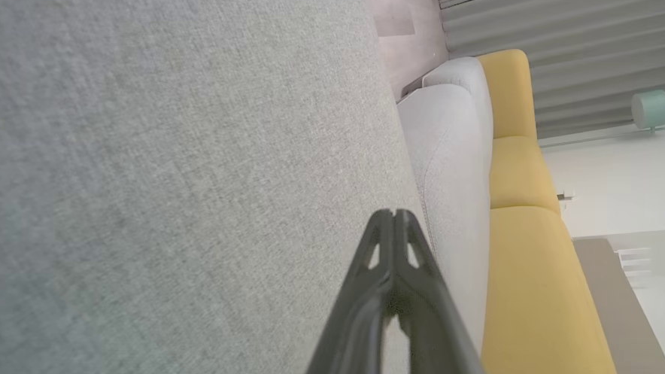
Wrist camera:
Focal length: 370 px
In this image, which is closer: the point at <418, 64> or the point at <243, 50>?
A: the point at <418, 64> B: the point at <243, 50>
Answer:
B
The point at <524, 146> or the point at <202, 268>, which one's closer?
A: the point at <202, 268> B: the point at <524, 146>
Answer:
A
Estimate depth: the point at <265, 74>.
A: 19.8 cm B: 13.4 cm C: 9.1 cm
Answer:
A
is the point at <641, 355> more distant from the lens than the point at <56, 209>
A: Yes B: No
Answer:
A
